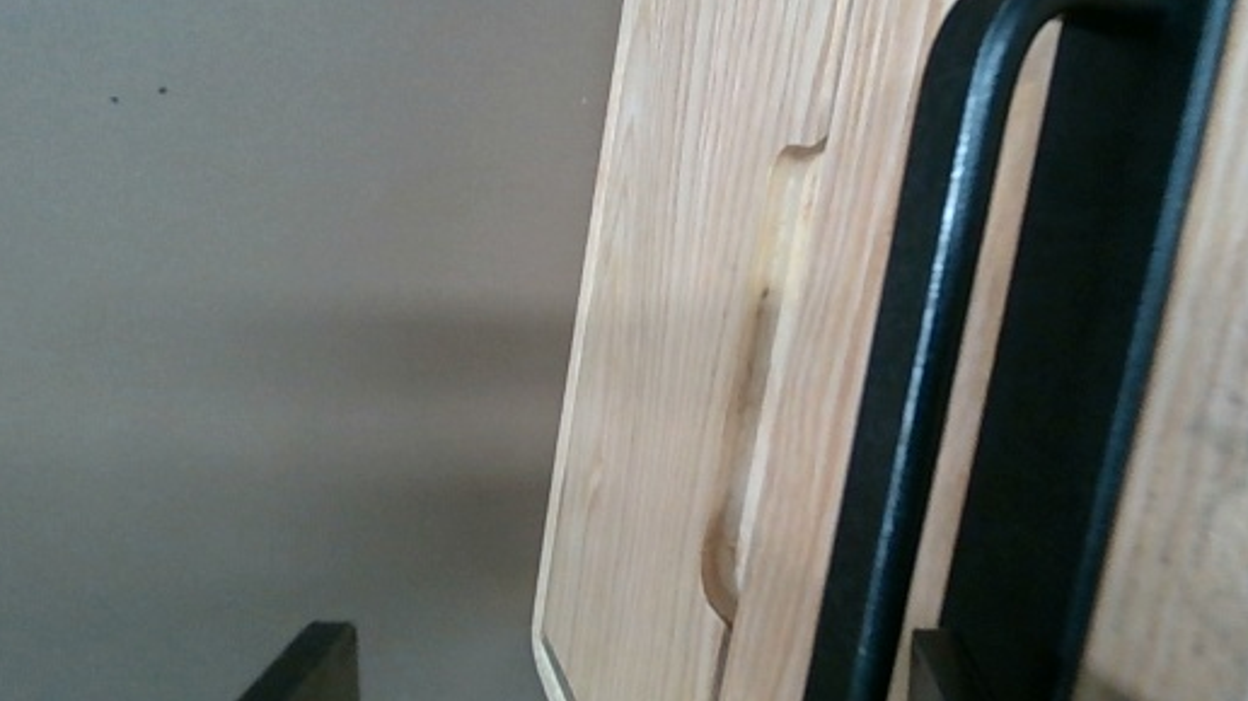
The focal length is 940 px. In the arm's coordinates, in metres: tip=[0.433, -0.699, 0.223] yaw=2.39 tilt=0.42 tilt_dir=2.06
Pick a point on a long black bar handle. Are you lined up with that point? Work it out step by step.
Long black bar handle: pixel (915, 426)
Going straight down, the gripper lands at: (437, 280)
Error right in the picture ≈ 0.029 m
Error up in the picture ≈ 0.044 m (measured parallel to the ground, though from here the point appears below the landing spot)
Picture right, in the arm's axes = (cos(yaw), sin(yaw)) = (cos(2.39), sin(2.39)) = (-0.731, 0.683)
Picture up, in the arm's axes = (-sin(yaw), cos(yaw)) = (-0.683, -0.731)
Move = error right × picture right + error up × picture up = 0.029 × (-0.731, 0.683) + 0.044 × (-0.683, -0.731) = (-0.051, -0.012) m
Goal = tip + move = (0.433, -0.699) + (-0.051, -0.012) = (0.382, -0.711) m
Length of the move = √((-0.051)² + (-0.012)²) = 0.052 m
Lined up (within 0.02 m)? 0.052 ≥ 0.02, so no
